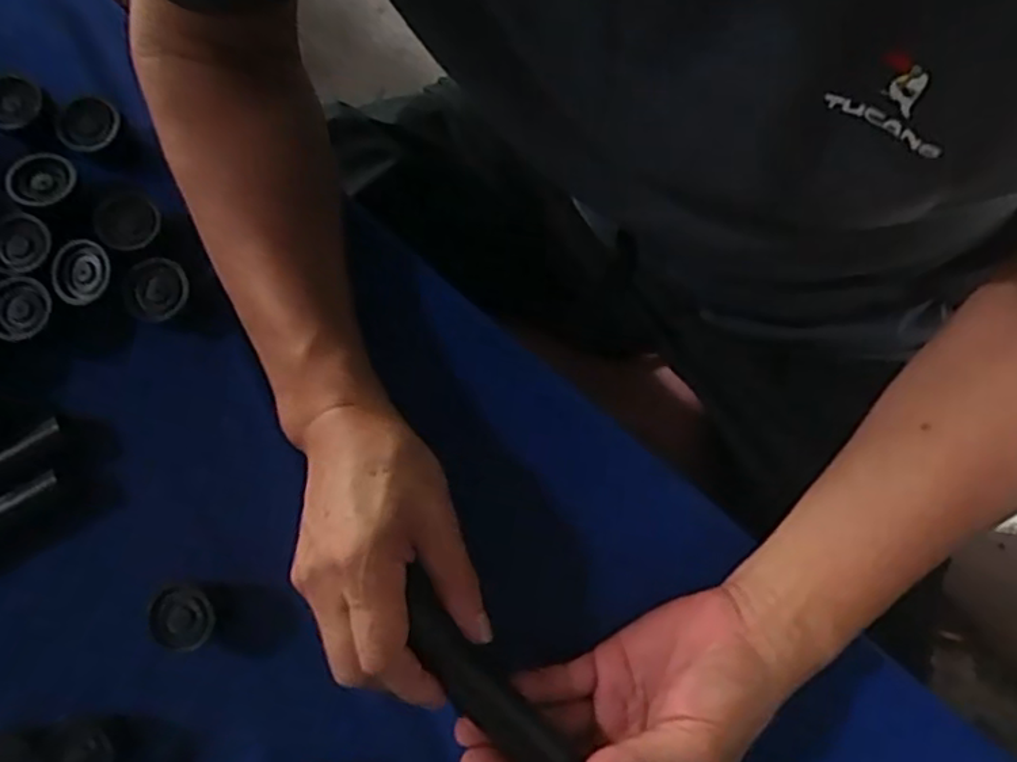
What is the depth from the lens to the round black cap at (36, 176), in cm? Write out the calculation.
Edges: (4, 180), (77, 180)
Actual size across the view ≈ 4.1 cm
Size in pixels = 77 - 4 = 73 px
Focal length ≈ 770 px
Depth = focal length · actual size / size in pixels = 770 · 4.1 / 73 = 43.2 cm
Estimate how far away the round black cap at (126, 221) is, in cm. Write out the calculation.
Edges: (92, 221), (161, 221)
Actual size across the view ≈ 3.8 cm
Size in pixels = 161 - 92 = 69 px
Depth = focal length · actual size / size in pixels = 770 · 3.8 / 69 = 42.4 cm
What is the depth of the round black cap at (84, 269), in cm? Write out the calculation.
Edges: (81, 239), (81, 306)
Actual size across the view ≈ 3.7 cm
Size in pixels = 306 - 239 = 67 px
Depth = focal length · actual size / size in pixels = 770 · 3.7 / 67 = 42.5 cm
